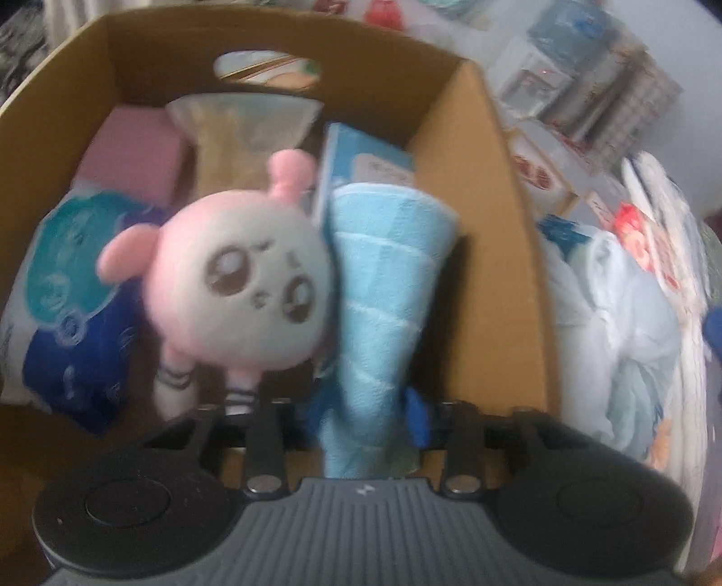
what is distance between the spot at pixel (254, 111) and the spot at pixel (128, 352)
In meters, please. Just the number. 0.165
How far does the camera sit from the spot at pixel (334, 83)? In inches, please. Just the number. 8.2
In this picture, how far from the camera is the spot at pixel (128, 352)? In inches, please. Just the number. 5.7
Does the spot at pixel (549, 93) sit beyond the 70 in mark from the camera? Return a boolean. False
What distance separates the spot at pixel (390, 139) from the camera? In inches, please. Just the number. 9.8
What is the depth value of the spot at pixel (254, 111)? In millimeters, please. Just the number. 184
